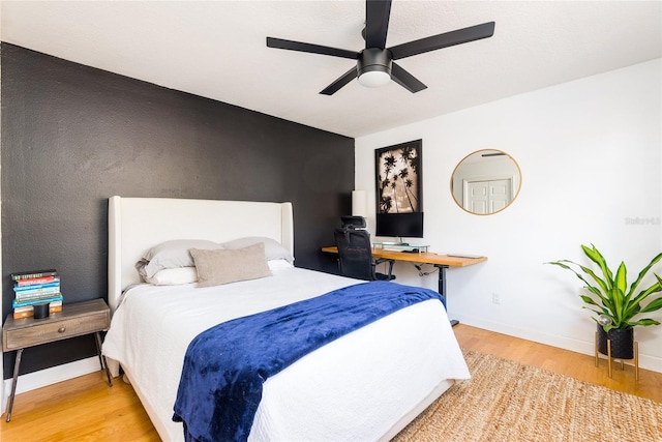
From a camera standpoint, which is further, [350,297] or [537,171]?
[537,171]

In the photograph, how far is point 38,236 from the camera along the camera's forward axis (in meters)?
2.25

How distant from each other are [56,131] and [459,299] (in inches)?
162

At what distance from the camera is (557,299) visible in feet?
9.34

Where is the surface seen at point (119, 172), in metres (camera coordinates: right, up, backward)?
(-1.82, 0.42, -2.60)

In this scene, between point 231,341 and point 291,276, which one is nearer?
point 231,341

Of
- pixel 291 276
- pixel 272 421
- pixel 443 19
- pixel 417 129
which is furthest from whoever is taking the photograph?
pixel 417 129

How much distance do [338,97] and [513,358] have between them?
9.55ft

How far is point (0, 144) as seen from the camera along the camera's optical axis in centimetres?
210

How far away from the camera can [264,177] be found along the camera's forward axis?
360cm

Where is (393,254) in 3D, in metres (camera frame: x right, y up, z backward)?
(0.72, -0.38, -3.47)

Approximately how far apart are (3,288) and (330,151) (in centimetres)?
351

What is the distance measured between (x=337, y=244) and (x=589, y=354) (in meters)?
2.51

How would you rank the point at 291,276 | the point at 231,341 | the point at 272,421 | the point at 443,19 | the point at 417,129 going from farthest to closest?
the point at 417,129 → the point at 291,276 → the point at 443,19 → the point at 231,341 → the point at 272,421

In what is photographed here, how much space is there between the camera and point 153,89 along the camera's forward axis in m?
2.78

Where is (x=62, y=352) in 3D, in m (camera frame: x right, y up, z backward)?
(-2.08, -1.02, -2.34)

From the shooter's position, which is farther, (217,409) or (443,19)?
(443,19)

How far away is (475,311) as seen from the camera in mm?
3395

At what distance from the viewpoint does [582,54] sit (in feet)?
7.48

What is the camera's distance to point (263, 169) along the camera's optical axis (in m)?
3.59

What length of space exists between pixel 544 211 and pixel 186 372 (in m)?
3.22

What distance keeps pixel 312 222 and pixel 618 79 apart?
3.32 metres

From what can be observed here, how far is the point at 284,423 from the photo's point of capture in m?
1.11
